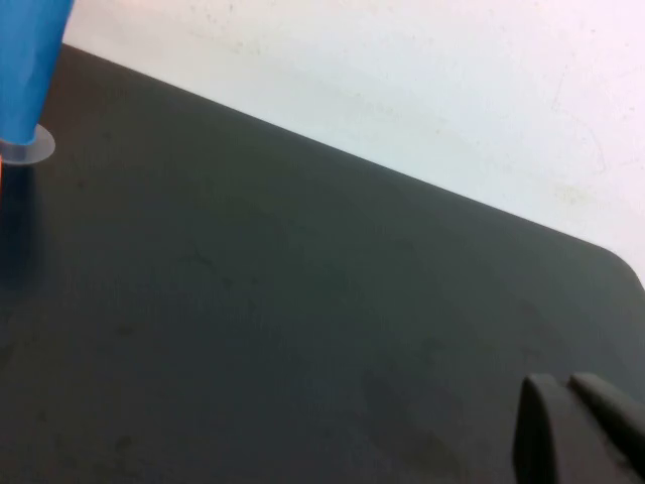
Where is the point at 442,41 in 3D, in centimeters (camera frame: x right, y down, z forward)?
(10.6, -18.5, 53.3)

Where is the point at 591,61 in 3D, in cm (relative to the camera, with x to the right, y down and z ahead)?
(23.7, -17.0, 54.0)

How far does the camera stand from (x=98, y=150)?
1.496 ft

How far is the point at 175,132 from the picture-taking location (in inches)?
20.14

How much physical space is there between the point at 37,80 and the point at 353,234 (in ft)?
0.84

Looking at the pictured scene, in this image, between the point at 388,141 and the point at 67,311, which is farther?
the point at 388,141

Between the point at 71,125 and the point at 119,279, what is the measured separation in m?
0.16

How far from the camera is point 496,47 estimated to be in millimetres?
536

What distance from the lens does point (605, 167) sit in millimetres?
609

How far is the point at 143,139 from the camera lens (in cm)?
48.7

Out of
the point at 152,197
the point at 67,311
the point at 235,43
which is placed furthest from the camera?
the point at 235,43

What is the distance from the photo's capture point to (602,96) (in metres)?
0.56

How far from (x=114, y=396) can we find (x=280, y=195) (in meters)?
0.24

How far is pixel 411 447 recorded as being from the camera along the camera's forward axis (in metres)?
0.38

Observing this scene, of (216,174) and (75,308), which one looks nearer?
(75,308)

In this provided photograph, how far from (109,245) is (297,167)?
206 mm

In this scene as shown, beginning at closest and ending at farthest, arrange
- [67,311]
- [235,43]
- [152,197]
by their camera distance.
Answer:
[67,311] < [152,197] < [235,43]

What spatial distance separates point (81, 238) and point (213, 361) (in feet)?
0.39

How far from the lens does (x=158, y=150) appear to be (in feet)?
1.59

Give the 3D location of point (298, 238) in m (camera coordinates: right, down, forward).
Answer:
(-0.017, -0.013, 0.476)

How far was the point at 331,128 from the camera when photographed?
0.59 metres

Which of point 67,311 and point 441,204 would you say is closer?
point 67,311

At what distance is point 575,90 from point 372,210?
0.21 m
